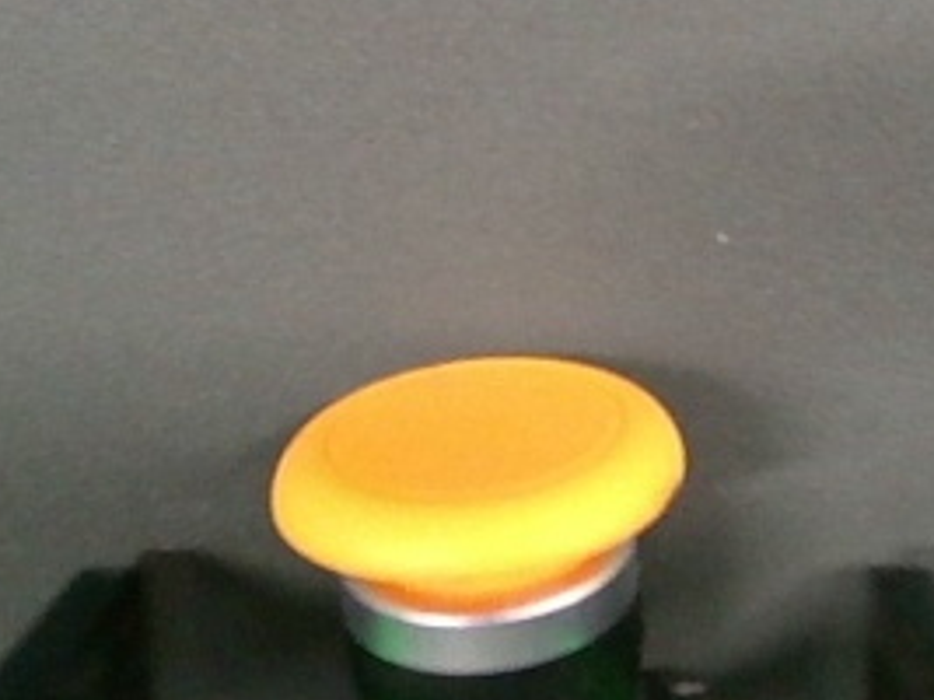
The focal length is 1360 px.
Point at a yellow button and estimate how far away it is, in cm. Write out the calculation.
Position in the image: (463, 484)
Edges: (274, 483), (680, 483)
Size in pixels = 680 - 274 = 406 px
True size ≈ 3.9 cm
Depth = focal length · true size / size in pixels = 1360 · 3.9 / 406 = 13.1 cm
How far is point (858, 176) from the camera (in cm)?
14.6
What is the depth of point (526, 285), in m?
0.149
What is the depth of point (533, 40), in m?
0.144
